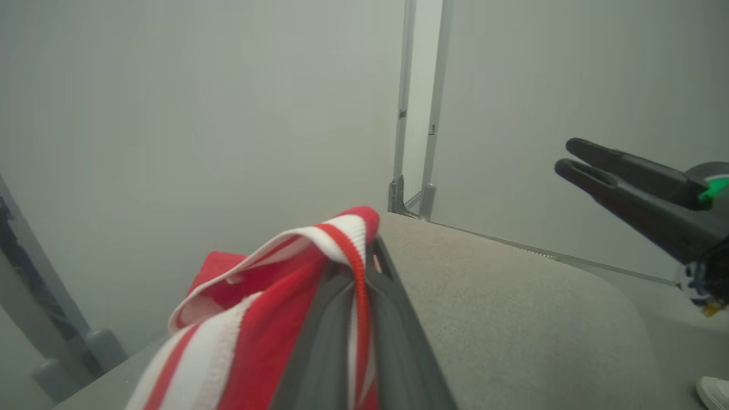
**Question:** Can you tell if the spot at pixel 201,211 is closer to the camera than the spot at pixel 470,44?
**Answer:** Yes

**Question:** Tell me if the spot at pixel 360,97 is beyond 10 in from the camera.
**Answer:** Yes

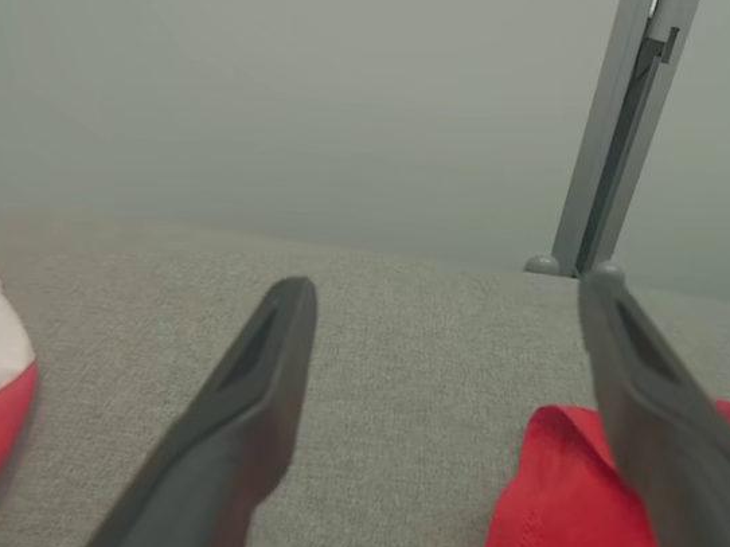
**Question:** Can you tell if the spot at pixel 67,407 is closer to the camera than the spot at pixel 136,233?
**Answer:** Yes

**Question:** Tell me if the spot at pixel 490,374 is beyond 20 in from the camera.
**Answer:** No

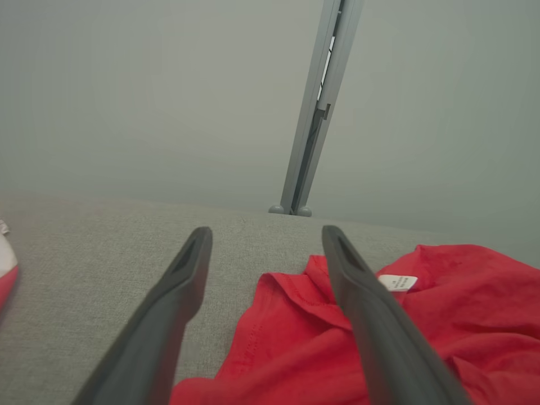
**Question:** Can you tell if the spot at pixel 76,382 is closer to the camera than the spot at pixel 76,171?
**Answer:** Yes

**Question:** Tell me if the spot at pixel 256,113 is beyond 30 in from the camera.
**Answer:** No

